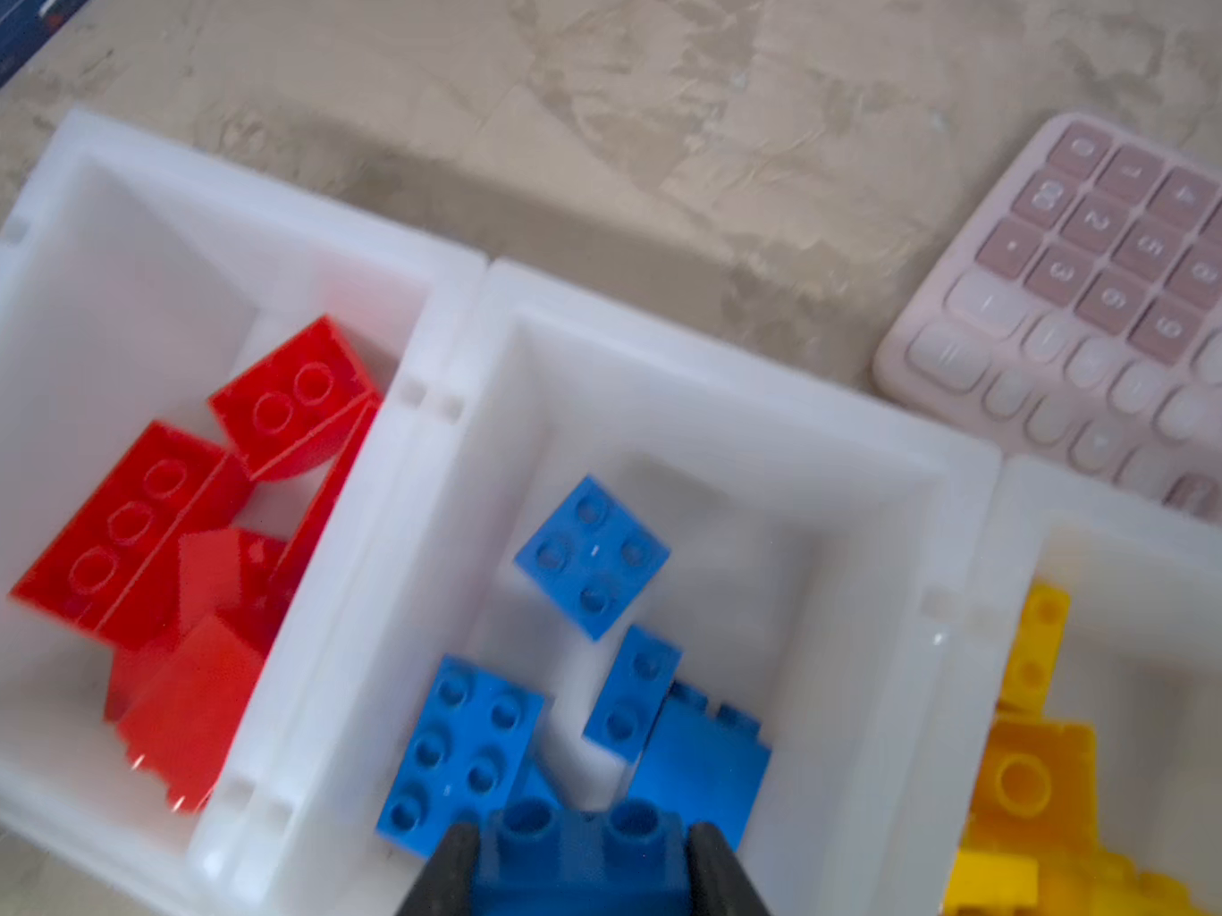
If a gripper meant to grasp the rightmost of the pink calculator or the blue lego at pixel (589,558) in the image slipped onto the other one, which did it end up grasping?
the blue lego
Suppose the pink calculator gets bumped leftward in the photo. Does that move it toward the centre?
yes
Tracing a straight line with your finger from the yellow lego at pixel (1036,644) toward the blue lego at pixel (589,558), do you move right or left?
left
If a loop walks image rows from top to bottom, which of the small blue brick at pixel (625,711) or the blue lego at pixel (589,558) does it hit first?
the blue lego
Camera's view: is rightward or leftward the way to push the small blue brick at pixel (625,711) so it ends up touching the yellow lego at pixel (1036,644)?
rightward
